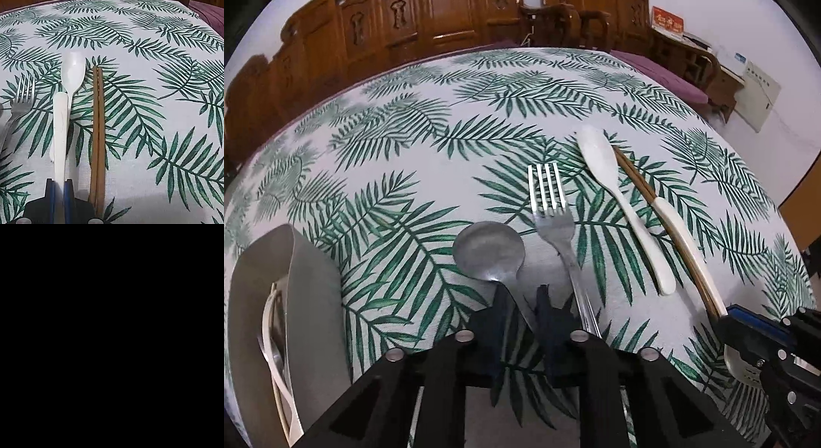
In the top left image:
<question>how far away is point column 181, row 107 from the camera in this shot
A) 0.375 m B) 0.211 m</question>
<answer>B)</answer>
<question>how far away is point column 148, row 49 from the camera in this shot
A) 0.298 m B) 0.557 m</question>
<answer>A)</answer>
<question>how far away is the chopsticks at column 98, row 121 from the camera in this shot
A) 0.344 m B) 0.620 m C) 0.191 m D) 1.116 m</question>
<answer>C)</answer>
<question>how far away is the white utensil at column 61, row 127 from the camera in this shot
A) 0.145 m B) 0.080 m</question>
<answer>A)</answer>
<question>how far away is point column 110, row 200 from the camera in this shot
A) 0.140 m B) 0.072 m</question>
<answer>A)</answer>
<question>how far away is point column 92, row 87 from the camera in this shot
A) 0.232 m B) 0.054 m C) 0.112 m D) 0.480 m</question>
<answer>A)</answer>
